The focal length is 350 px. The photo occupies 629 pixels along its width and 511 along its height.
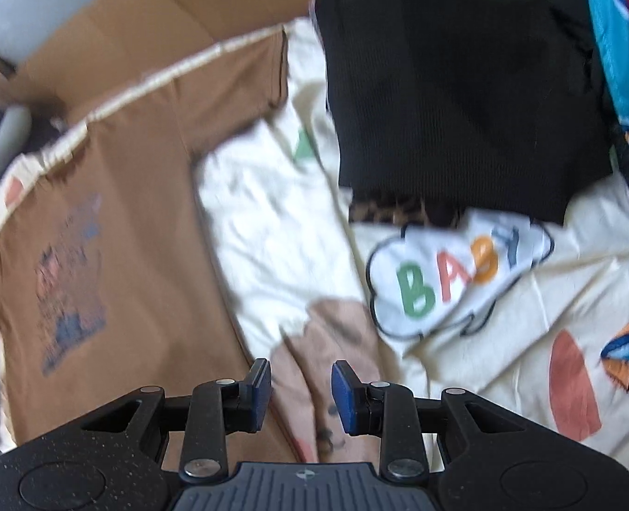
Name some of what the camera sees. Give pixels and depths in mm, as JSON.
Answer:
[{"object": "cream cartoon bedsheet", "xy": [288, 231], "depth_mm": 340}, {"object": "black garment", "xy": [451, 87], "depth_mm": 249}]

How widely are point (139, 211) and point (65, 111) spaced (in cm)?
64.2

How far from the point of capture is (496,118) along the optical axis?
24.5cm

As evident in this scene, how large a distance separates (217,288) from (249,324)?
0.180ft

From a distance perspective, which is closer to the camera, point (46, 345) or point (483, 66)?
point (483, 66)

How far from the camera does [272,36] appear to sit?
44.4cm

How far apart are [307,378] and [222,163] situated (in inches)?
10.76

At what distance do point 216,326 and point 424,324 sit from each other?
0.20 metres

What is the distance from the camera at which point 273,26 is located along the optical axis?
48.6 cm

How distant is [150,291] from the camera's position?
0.37 m

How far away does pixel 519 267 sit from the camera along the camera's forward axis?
258 millimetres

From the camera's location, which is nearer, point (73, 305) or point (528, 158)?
point (528, 158)

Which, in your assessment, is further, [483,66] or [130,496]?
[483,66]

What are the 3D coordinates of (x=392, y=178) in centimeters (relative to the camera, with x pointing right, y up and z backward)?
(6.5, 6.5, -28.2)

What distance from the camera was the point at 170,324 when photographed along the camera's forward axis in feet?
1.15

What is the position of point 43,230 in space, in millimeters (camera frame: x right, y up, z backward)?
(-518, 63, -516)

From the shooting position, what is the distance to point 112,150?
0.50m

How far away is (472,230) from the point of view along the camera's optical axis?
11.13 inches
